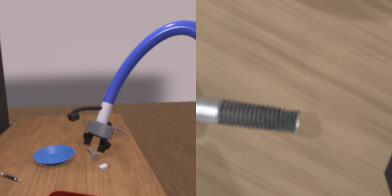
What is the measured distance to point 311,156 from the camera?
0.149 metres

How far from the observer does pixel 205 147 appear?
15.2 centimetres

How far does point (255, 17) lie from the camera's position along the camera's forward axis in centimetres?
13.0

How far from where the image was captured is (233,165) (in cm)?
15.4

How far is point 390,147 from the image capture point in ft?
0.478

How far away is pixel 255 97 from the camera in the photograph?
0.142 meters

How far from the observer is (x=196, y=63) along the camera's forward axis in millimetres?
138

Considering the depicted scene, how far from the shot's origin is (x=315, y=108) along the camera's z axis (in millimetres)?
142

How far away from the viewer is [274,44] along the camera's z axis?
0.133m
